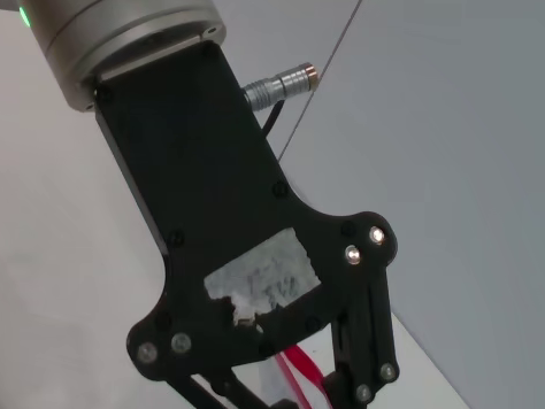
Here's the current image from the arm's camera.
<question>Is the spot at pixel <501, 237> located more distant from the camera compared to the spot at pixel <309, 164>? Yes or no?</question>
<answer>No</answer>
<question>Is the spot at pixel <363, 203> located more distant from the camera compared to the spot at pixel <508, 58>? Yes or no?</question>
<answer>Yes</answer>
<question>Is the spot at pixel <43, 287> located more distant from the camera compared to the spot at pixel <462, 311>? Yes or no?</question>
<answer>No</answer>
<question>Report the depth value at the spot at pixel <12, 132>. (Unit: centimetres) No need to be exact. Leave out the unit.</question>
<answer>57</answer>
<question>The spot at pixel <43, 287> from the spot at pixel <309, 164>, distance (centimetres)? No need to be exact. Leave out the unit.</question>
<answer>33</answer>
<question>The spot at pixel <12, 132> to the spot at pixel <508, 58>, how far (centimetres)? No need to be exact. Leave out the unit.</question>
<answer>40</answer>
